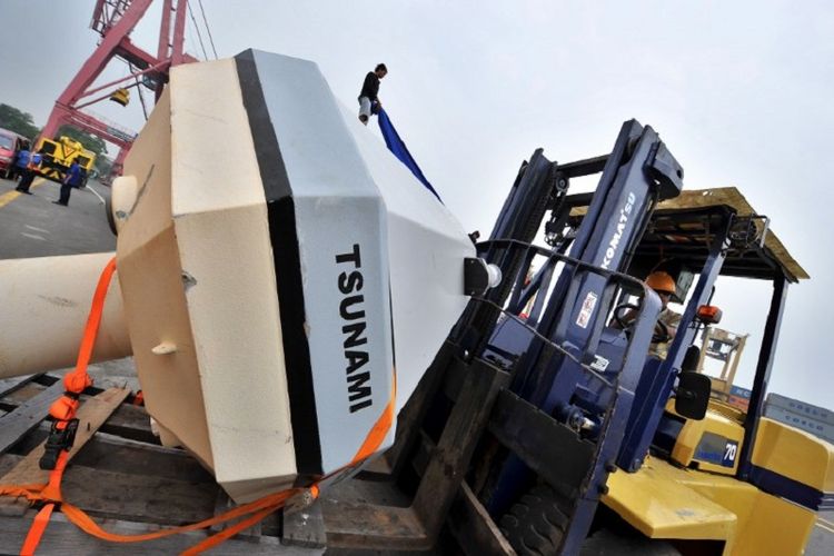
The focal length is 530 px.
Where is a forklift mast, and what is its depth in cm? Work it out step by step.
Pixel: (573, 310)
Edges: (563, 550), (626, 123)
Size in pixels = √((626 − 563)² + (550 − 123)²) = 432 px
Actual size ≈ 241.5 cm
Distance = focal length × actual size ÷ size in pixels = 530 × 241.5 ÷ 432 = 296.3 cm
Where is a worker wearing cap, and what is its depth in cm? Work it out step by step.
Pixel: (665, 315)
Edges: (656, 356), (662, 270)
Size in pixels = √((662 − 656)² + (356 − 270)²) = 86 px
Actual size ≈ 67.3 cm
Distance = focal length × actual size ÷ size in pixels = 530 × 67.3 ÷ 86 = 414.8 cm
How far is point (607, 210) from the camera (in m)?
2.95
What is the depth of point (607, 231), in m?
2.94
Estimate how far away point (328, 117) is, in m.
1.82
